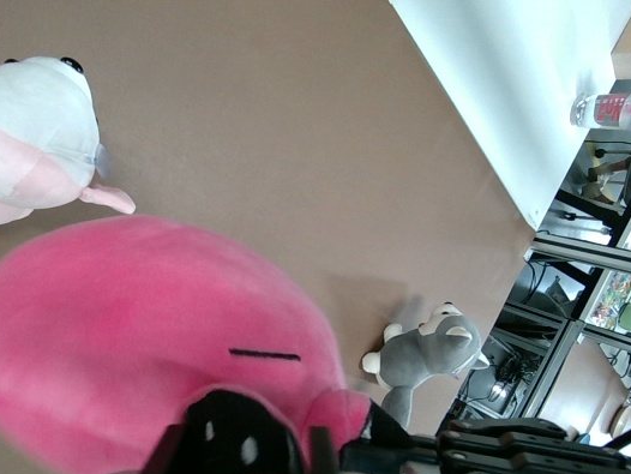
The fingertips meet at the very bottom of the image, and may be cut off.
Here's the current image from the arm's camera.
The horizontal offset in the image from the tool tip to the pink toy @ (120, 329) is 0.05 m to the left.
To bring the jaws onto the pink toy @ (120, 329) vertically in the wrist view, the gripper should travel 0.05 m up.
